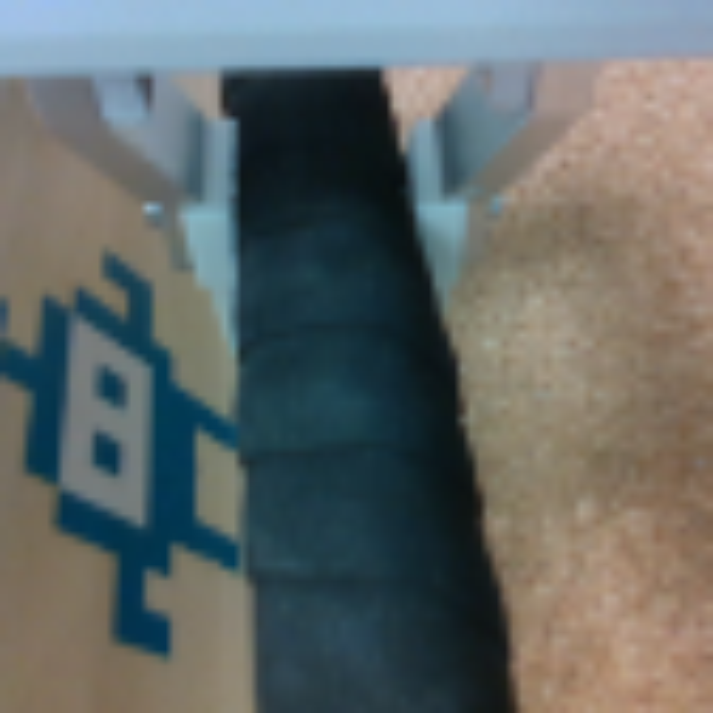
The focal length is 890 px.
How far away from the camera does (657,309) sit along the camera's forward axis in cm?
27.3

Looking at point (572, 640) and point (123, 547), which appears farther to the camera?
point (572, 640)

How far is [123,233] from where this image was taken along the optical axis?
16.7 centimetres

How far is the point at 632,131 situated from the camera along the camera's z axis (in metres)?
0.308

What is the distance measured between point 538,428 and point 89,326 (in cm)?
16.0

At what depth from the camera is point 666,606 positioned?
9.17 inches

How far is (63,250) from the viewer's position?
0.149 m

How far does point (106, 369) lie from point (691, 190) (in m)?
0.207

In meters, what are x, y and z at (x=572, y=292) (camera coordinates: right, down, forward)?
(0.067, -0.021, 0.290)

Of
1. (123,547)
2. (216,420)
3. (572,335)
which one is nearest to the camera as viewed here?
(123,547)

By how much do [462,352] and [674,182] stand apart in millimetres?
87

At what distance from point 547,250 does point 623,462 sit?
0.082 m

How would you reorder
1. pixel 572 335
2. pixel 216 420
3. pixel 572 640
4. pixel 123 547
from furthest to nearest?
pixel 572 335 → pixel 572 640 → pixel 216 420 → pixel 123 547

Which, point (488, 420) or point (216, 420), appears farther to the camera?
point (488, 420)

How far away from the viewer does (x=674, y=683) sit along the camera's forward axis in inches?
8.81

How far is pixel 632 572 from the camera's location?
241 millimetres

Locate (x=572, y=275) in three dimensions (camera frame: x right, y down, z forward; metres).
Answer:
(0.068, -0.027, 0.293)

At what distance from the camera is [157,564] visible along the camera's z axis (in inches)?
6.08

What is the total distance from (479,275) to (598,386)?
0.062m

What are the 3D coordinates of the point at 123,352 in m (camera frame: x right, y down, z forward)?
(-0.043, -0.001, 0.158)

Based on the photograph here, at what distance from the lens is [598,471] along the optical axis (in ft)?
0.847

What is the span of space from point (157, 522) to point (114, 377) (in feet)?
0.086
